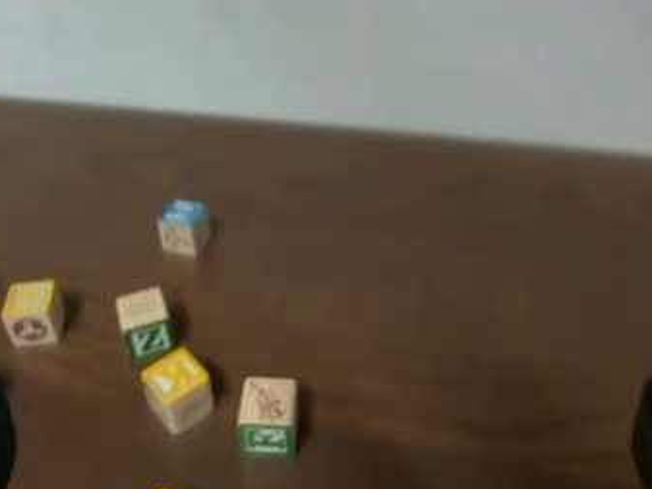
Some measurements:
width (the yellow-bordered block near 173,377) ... 1.5 in.
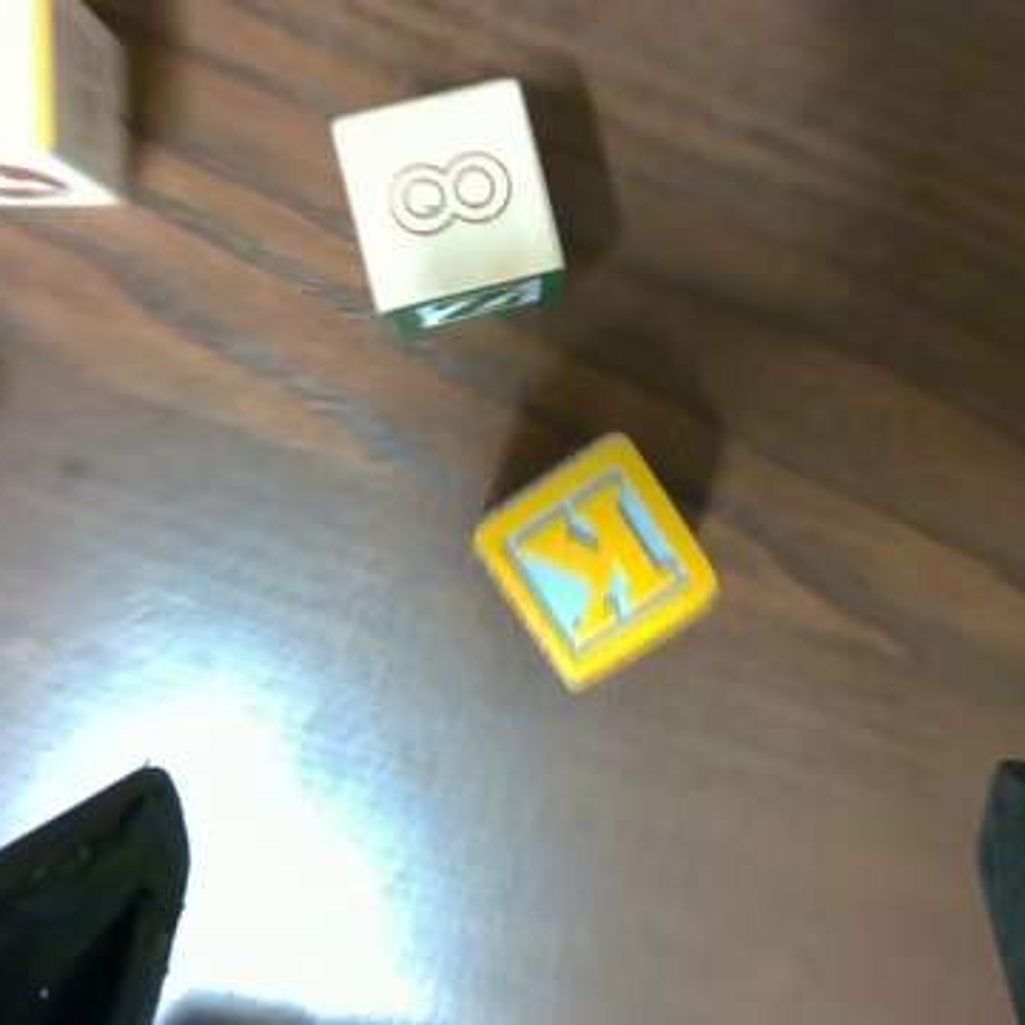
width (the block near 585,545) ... 1.2 in.
